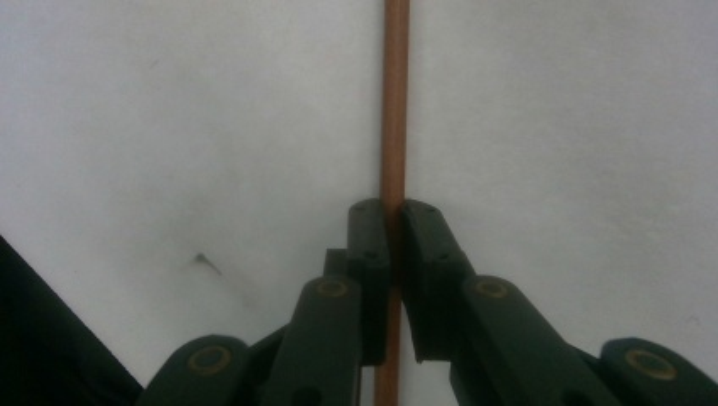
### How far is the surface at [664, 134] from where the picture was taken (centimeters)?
The depth of the surface at [664, 134] is 10.5 cm.

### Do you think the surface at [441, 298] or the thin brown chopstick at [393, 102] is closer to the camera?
Of the surface at [441, 298] and the thin brown chopstick at [393, 102], nearest the camera position is the surface at [441, 298].

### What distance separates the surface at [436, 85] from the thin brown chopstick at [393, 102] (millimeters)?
The distance from the surface at [436, 85] to the thin brown chopstick at [393, 102] is 14 mm.

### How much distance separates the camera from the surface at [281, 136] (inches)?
Along the camera's viewing axis, the surface at [281, 136] is 4.2 in out.

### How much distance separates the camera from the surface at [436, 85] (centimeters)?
The estimated depth of the surface at [436, 85] from the camera is 10.4 cm.

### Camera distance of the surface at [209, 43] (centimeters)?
The distance between the lens and the surface at [209, 43] is 10.3 cm.

